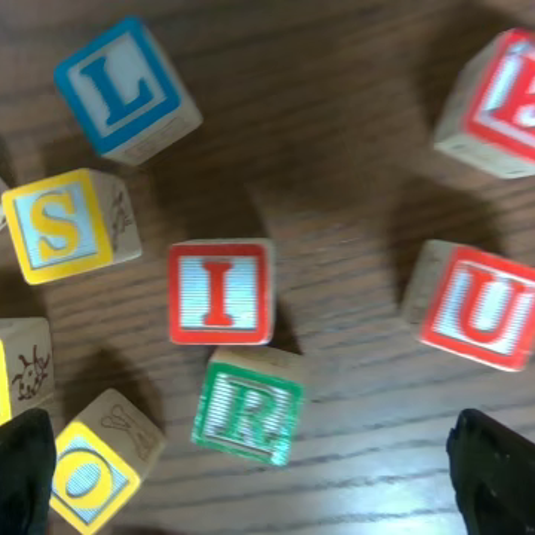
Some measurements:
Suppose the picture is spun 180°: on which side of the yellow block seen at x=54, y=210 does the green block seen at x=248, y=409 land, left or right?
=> left
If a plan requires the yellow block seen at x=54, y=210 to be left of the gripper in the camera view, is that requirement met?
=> yes
